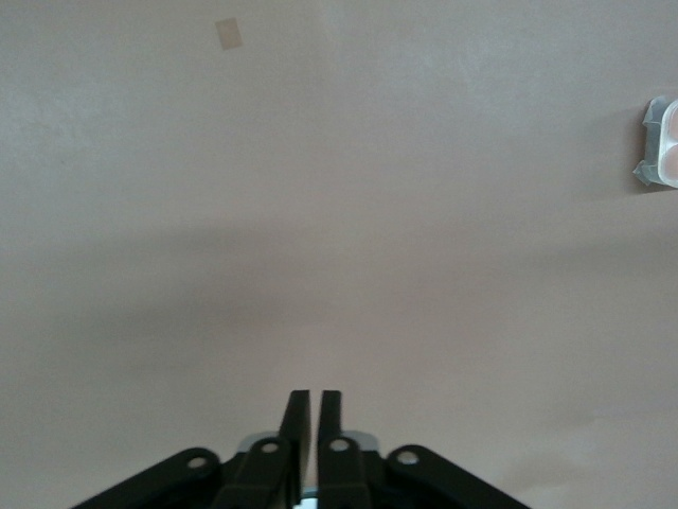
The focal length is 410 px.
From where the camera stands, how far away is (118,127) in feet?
1.580

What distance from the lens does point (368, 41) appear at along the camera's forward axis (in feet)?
1.516

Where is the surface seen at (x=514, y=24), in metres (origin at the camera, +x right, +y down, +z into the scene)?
(0.195, -0.265, 0.461)

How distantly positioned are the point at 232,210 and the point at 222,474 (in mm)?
432

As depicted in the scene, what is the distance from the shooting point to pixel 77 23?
1.477 ft

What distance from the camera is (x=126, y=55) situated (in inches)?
18.12

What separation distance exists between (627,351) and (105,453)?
0.781 meters

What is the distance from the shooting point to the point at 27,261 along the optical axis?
0.525 m

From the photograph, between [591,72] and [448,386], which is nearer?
[591,72]

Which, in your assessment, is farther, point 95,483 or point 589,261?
point 95,483

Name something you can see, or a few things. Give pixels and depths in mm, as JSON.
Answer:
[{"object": "box", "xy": [648, 170], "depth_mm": 496}]

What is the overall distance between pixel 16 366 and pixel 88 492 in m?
0.230

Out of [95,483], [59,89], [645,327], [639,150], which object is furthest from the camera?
[95,483]

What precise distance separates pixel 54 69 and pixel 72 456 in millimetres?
538

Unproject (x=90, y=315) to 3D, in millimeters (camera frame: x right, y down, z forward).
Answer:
(-339, 76, 548)

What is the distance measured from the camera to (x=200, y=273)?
1.754 feet

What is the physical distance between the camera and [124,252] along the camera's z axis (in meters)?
0.524

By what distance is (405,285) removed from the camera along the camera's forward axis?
546 mm
